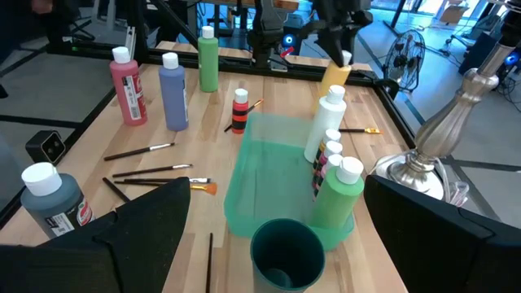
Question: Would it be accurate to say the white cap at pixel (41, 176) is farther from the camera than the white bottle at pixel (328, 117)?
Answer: no

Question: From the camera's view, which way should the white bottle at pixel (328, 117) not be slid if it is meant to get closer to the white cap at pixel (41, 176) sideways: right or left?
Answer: right

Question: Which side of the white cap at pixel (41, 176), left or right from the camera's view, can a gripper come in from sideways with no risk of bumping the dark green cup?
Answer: left

